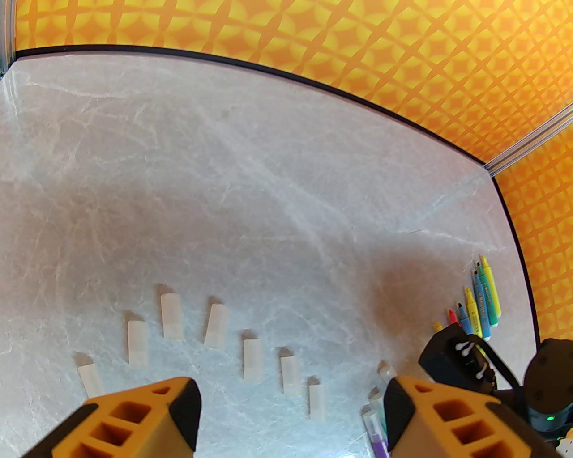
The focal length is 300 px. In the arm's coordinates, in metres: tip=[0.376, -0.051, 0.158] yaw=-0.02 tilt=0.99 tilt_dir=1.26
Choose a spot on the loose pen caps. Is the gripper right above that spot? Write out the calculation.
Loose pen caps: at (252, 364)
Going straight down, the gripper lands at: (194, 374)
Gap right in the picture ≈ 0.050 m
Gap up in the picture ≈ 0.011 m
Picture right, in the arm's axes = (cos(yaw), sin(yaw)) = (cos(-0.02), sin(-0.02)) = (1.000, -0.020)
Picture up, in the arm's axes = (-sin(yaw), cos(yaw)) = (0.020, 1.000)
Move = gap right · picture right + gap up · picture up = 0.050 · (1.000, -0.020) + 0.011 · (0.020, 1.000) = (0.050, 0.010) m
Goal = tip + move = (0.376, -0.051) + (0.050, 0.010) = (0.426, -0.041) m
Length of the move = √(0.050² + 0.010²) = 0.051 m
Lined up (within 0.02 m)? 0.051 ≥ 0.02, so no
